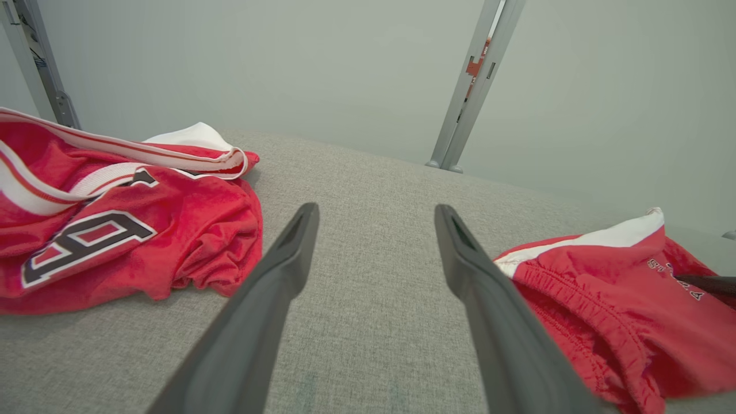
So how far away from us is the shorts at (604, 310) in this picture? Approximately 6.5 in.
please estimate depth for the surface at (177, 39) Approximately 24.3 in.
Estimate the camera's range to the surface at (58, 290). Approximately 5.7 in.
How far does the surface at (161, 49) lie from the point of view of this shot? Approximately 24.8 in.
So how far away from us is the surface at (261, 297) in this picture? Approximately 2.7 in.
